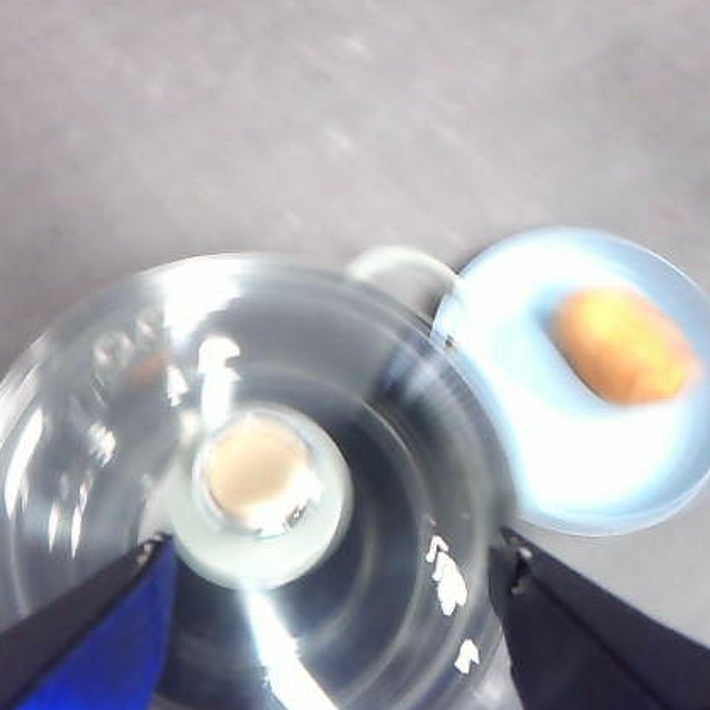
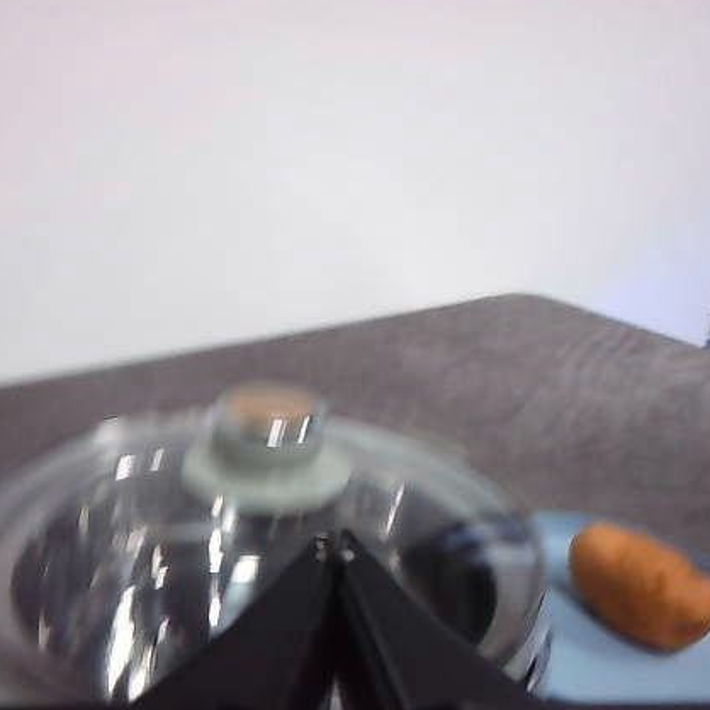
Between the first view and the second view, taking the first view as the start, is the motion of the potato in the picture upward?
no
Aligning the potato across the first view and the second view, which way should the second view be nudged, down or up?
up
